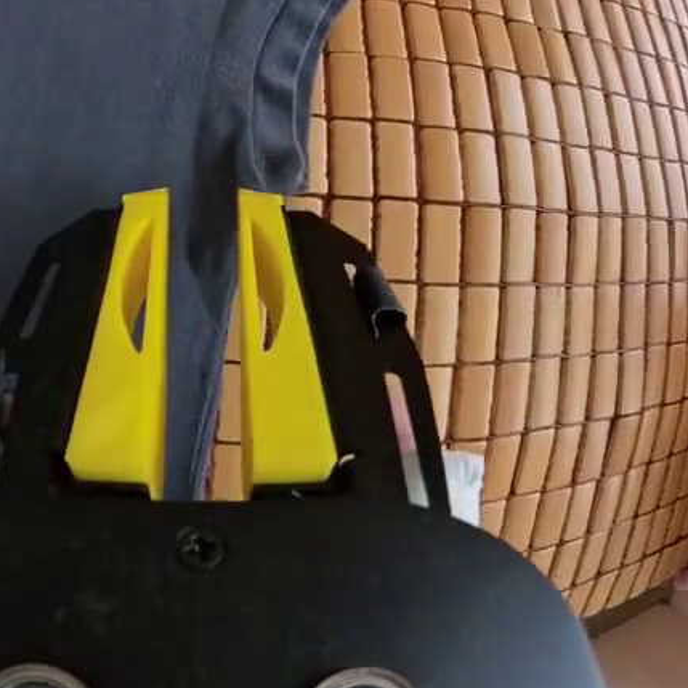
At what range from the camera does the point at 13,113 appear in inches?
5.78

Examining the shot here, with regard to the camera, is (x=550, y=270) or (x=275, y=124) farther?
(x=550, y=270)

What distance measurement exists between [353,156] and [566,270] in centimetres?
12.8

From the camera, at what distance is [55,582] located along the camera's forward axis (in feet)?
0.145

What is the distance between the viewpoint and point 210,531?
5.4 centimetres

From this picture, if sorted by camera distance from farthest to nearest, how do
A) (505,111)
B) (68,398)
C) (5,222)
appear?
(505,111) > (5,222) > (68,398)

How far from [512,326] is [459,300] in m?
0.032

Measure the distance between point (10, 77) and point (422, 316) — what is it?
228 mm

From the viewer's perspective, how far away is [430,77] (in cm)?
19.6

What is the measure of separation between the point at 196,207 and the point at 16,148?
9.2 centimetres

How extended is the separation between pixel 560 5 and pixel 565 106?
7.1 cm

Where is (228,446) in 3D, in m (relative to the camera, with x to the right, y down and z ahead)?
(-0.047, 0.046, 0.195)

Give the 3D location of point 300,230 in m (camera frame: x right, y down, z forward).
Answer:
(-0.009, -0.025, 0.100)

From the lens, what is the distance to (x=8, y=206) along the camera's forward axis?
0.503ft

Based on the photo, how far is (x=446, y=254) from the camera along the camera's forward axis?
0.681 ft

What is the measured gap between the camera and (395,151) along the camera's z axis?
0.195 metres

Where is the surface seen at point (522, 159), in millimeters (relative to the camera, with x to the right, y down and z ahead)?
(95, -84, 213)

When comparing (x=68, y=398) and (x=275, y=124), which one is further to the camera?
(x=275, y=124)

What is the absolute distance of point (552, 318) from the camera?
0.228 meters

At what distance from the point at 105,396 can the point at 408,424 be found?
49mm

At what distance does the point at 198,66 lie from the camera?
0.166 metres

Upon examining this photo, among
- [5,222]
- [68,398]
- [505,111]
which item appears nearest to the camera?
[68,398]

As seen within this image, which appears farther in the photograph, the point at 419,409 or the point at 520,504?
the point at 520,504
